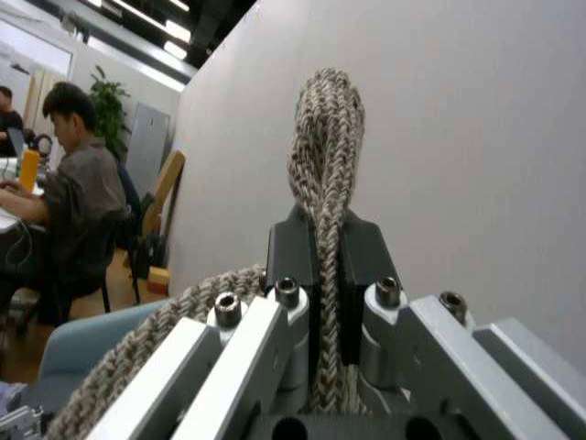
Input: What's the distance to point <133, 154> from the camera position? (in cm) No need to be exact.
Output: 395 cm
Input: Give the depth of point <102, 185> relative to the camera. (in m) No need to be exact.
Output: 1.55 m
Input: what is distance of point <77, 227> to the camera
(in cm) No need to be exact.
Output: 147 cm
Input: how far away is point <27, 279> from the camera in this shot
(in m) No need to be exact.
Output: 1.38 m
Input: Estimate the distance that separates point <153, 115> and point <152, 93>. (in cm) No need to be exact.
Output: 38 cm
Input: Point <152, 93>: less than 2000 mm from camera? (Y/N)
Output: N
